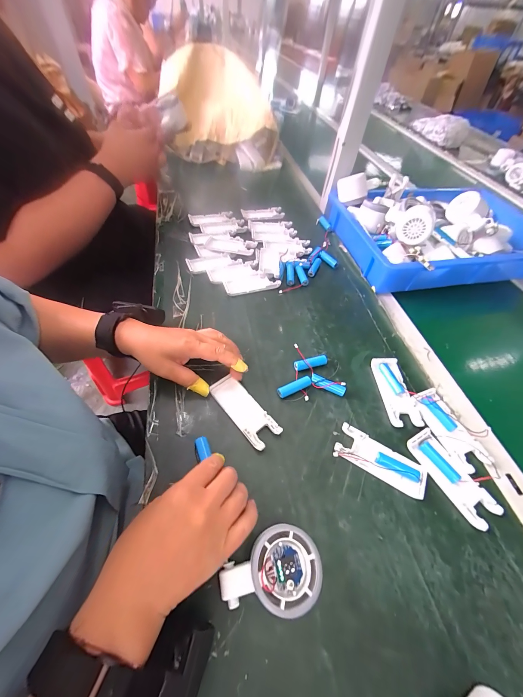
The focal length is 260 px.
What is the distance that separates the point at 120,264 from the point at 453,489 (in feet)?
2.201

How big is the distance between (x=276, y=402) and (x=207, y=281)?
268mm

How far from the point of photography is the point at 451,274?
48.4 cm

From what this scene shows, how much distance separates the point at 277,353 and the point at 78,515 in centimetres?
29.2

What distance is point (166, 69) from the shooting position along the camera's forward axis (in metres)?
0.944

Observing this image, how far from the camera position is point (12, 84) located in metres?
0.472

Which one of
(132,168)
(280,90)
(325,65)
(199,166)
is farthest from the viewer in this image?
(325,65)

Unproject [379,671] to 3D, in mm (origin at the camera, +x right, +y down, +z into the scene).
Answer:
(100, 275, 217)

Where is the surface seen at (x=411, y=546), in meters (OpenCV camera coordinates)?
(0.157, 0.208, 0.268)

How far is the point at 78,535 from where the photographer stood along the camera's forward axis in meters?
0.228

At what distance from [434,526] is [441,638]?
0.088 meters

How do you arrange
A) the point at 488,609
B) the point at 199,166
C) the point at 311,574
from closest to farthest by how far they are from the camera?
the point at 311,574 → the point at 488,609 → the point at 199,166

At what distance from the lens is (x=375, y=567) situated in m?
0.258

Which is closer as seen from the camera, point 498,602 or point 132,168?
point 498,602

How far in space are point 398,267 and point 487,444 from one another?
28.9 cm

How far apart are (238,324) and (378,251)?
285mm

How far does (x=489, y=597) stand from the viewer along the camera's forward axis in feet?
0.816

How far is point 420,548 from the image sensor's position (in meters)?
0.268

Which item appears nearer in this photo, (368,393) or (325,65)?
(368,393)

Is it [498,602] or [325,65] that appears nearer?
[498,602]

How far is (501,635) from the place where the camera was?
234 millimetres

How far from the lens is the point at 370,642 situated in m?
0.227

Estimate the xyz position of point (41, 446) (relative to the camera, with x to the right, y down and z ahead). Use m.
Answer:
(-0.190, 0.085, 0.220)
